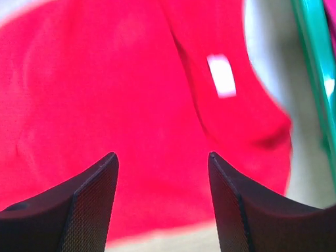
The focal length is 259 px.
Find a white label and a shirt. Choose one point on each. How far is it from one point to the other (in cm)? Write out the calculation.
White label: pixel (222, 75), depth ≈ 21.8 cm
Shirt: pixel (91, 83), depth ≈ 23.4 cm
Difference across the image ≈ 11.5 cm
Depth difference = 23.4 − 21.8 = 1.6 cm
Straight-line distance = √(difference across the image² + depth difference²) = √(11.5² + 1.6²) = 11.6 cm
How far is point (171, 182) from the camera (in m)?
0.27
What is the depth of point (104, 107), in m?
0.24
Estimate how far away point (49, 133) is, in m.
0.26
